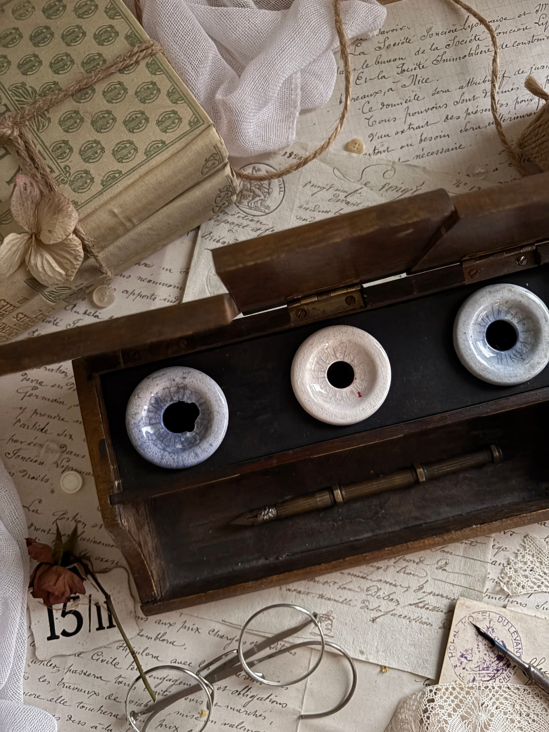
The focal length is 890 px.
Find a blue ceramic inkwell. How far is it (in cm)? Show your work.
Pixel: (177, 417)
Endpoints: (134, 447), (219, 386)
Span in pixels = √((219 - 134)² + (447 - 386)²) = 105 px
True span ≈ 4.5 cm
Distance = focal length · true span / span in pixels = 890 · 4.5 / 105 = 38.1 cm
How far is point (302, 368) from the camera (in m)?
0.389
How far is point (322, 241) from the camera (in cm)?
34.0
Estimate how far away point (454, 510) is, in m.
0.435
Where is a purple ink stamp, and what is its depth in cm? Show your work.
Pixel: (479, 650)
Endpoints: (473, 682), (493, 611)
Span in pixels = √((493 - 473)² + (682 - 611)²) = 74 px
True span ≈ 3.7 cm
Distance = focal length · true span / span in pixels = 890 · 3.7 / 74 = 44.5 cm
